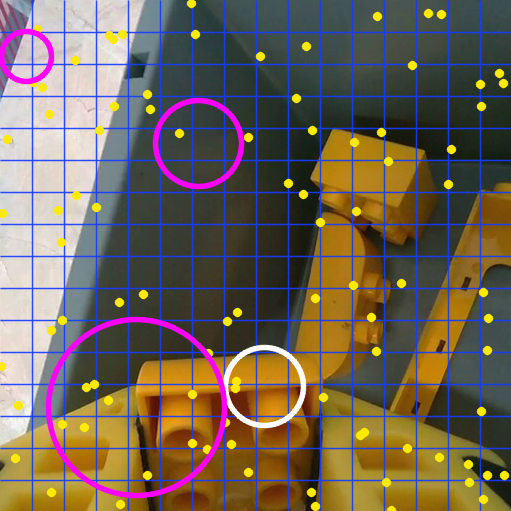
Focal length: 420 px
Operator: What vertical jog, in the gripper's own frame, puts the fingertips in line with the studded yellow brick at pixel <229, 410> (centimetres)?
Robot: up: 1.5 centimetres
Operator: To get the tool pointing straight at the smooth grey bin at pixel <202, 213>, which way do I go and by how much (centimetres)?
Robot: left: 0.8 centimetres and up: 3.0 centimetres
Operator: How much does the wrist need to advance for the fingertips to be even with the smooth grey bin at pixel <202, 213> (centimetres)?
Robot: approximately 4.8 centimetres
